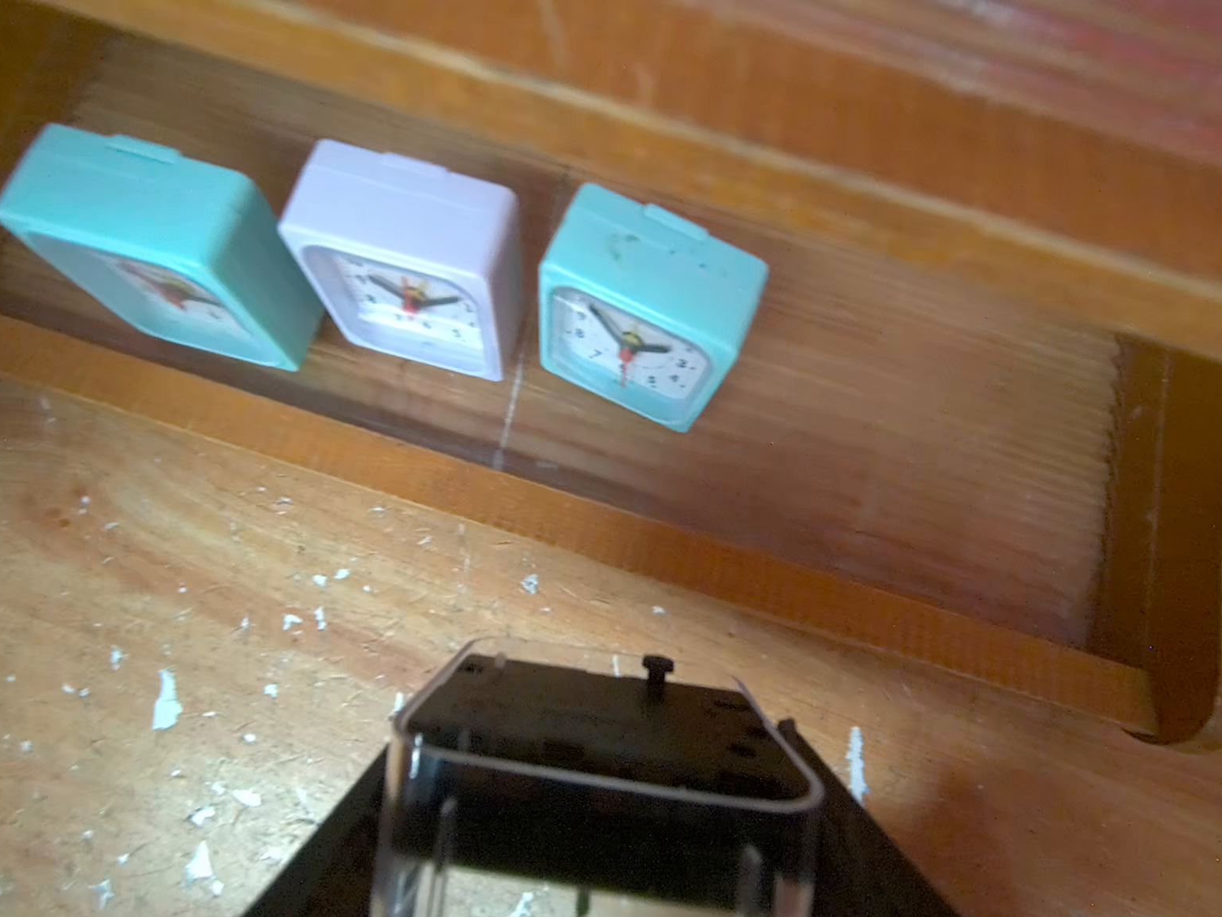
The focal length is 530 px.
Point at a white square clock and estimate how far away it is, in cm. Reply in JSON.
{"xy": [401, 234], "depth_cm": 14.5}
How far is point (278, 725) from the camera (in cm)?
19.4
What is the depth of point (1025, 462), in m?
0.224
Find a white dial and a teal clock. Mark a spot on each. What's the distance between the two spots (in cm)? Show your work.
White dial: pixel (412, 304), depth ≈ 16.4 cm
Teal clock: pixel (648, 290), depth ≈ 14.6 cm
Gap in the image plane ≈ 7.1 cm
Depth gap = 16.4 - 14.6 = 1.8 cm
Straight-line distance = sqrt(gap in the image plane^2 + depth gap^2) = sqrt(7.1^2 + 1.8^2) = 7.3 cm
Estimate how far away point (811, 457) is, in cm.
22.1
